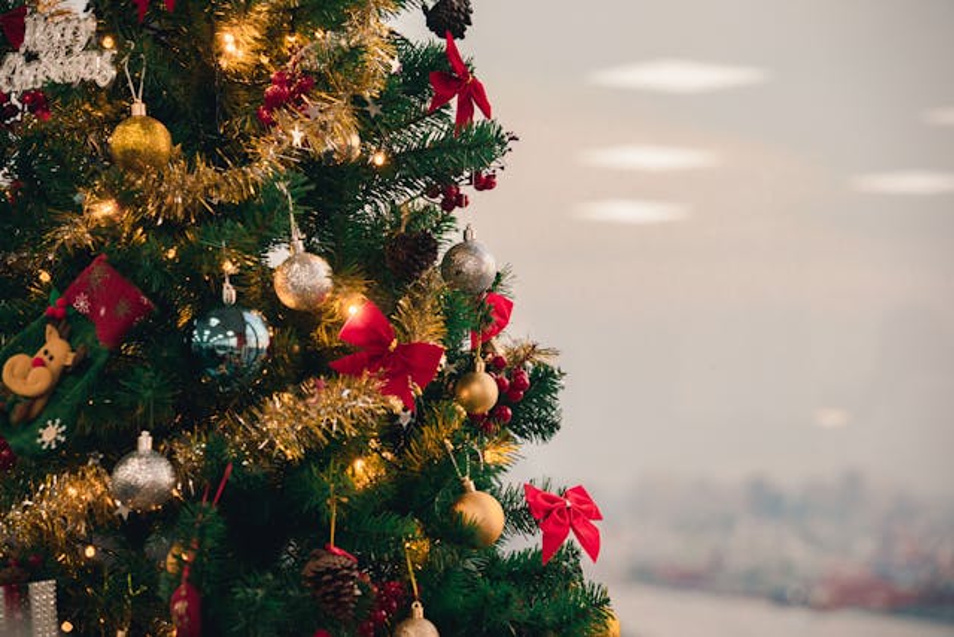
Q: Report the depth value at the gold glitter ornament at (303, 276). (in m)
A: 1.350
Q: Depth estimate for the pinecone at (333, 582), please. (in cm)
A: 127.4
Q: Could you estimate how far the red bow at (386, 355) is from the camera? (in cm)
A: 138.3
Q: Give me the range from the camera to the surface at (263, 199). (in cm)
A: 133.3
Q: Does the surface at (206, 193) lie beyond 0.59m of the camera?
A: Yep
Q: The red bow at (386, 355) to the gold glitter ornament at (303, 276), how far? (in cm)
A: 10.3
